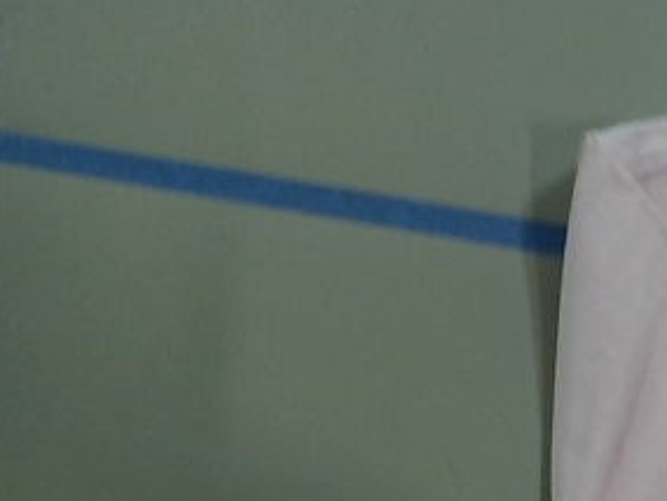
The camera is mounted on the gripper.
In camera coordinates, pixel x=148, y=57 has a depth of 0.34 metres.
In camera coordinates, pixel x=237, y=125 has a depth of 0.33 metres.
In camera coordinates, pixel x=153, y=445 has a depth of 0.30 metres.
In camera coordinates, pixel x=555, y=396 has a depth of 0.30 metres.
